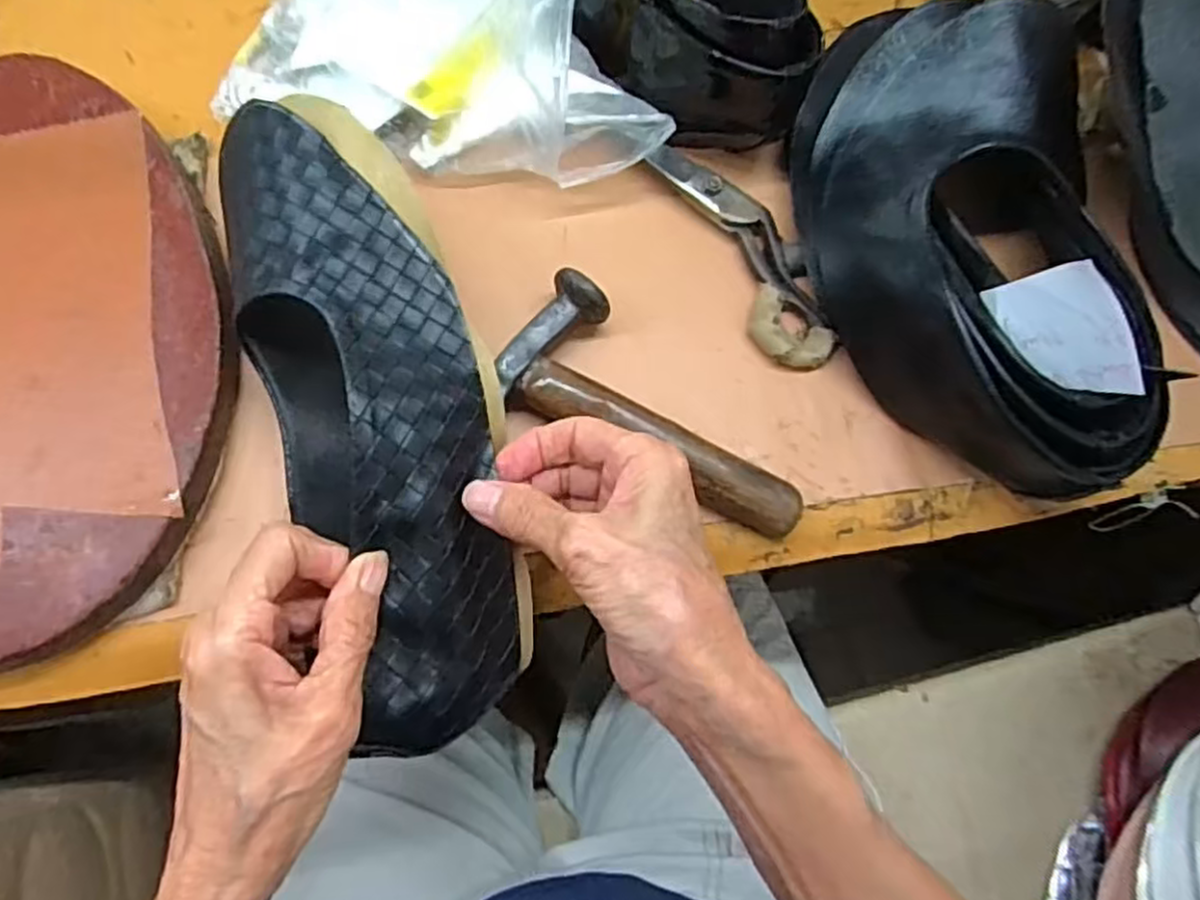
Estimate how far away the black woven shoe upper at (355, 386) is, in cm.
29.8
